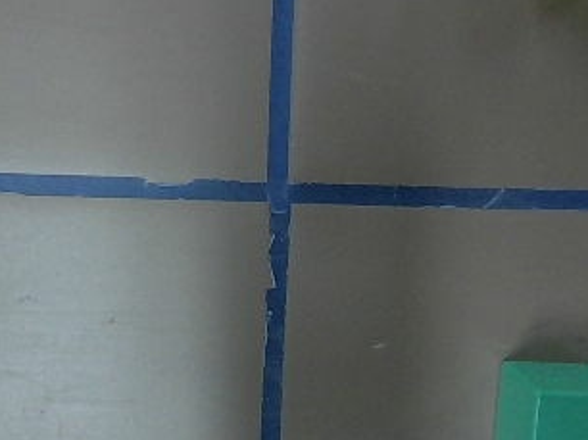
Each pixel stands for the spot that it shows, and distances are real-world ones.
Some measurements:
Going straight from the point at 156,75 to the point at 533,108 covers 0.178 meters.
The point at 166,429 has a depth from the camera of 0.436 meters.
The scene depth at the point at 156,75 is 0.413 meters.
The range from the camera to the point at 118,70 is 0.411 meters.
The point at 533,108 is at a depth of 0.430 meters.
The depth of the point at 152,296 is 0.426 meters.
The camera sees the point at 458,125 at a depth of 0.428 meters.
